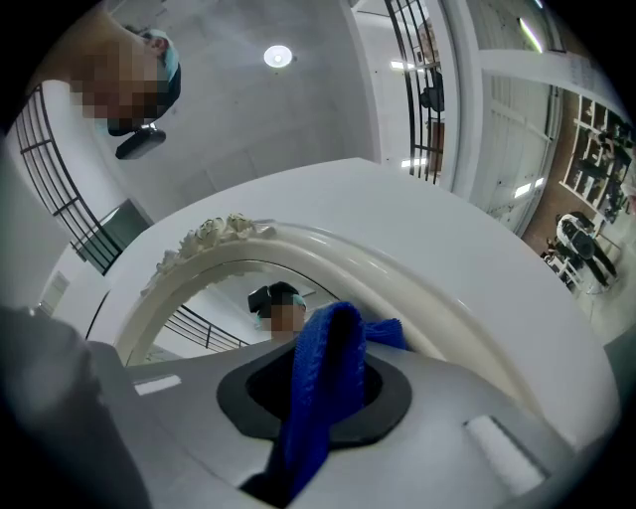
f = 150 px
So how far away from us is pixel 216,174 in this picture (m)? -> 3.00 metres
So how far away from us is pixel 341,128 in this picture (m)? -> 3.04 metres
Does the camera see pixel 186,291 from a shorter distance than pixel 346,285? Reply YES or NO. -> NO
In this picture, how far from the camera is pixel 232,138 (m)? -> 2.59 metres
